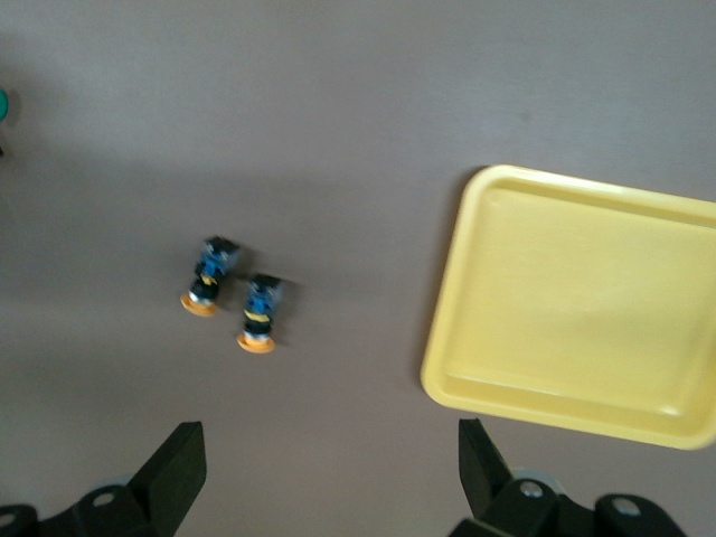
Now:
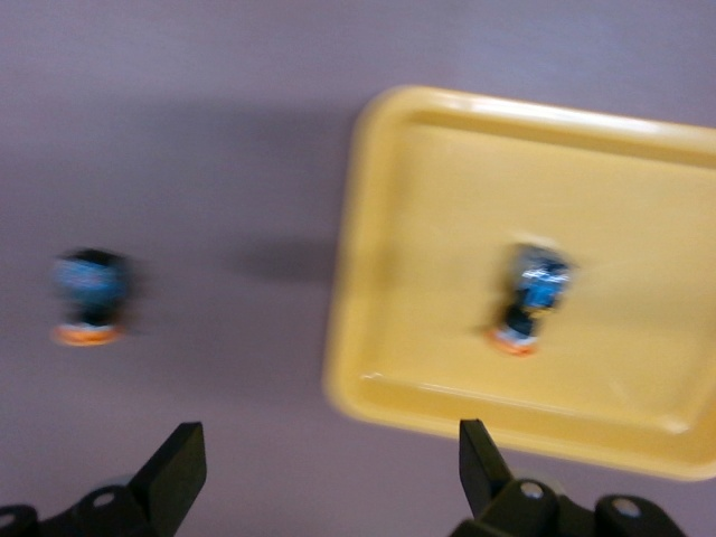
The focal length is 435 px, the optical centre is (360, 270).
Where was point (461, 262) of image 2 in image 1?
[519, 286]
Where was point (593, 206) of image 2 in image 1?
[612, 248]
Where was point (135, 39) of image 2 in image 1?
[299, 121]
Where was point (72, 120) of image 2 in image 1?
[238, 173]
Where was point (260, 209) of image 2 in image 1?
[374, 244]
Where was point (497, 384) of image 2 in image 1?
[540, 381]
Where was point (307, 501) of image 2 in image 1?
[379, 488]
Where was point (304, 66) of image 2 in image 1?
[420, 146]
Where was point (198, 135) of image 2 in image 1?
[335, 189]
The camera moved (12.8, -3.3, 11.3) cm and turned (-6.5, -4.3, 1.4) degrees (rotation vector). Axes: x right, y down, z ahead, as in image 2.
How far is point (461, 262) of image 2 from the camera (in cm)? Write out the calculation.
Same point in image 1: (519, 286)
Lens distortion: small
Without the rotation = (519, 286) rotated by (6.5, 4.3, -1.4) degrees = (557, 232)
Parallax in x = 557 - 461 = 96 px
Pixels from centre = 557 - 360 = 197 px
Depth = (focal length · move right - pixels from centre · move ahead) / parallax = (435 · 12.8 - 197 · 11.3) / 96 = (5568 - 2226.1) / 96 = 3341.9 / 96 = 34.8 cm
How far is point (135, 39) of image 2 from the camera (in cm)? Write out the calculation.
Same point in image 1: (299, 121)
Lens distortion: small
Without the rotation = (299, 121) rotated by (6.5, 4.3, -1.4) degrees = (326, 66)
Parallax in x = 326 - 135 = 191 px
Pixels from centre = 326 - 360 = -34 px
Depth = (focal length · move right - pixels from centre · move ahead) / parallax = (435 · 12.8 - (-34) · 11.3) / 191 = (5568 - (-384.2)) / 191 = 5952.2 / 191 = 31.2 cm
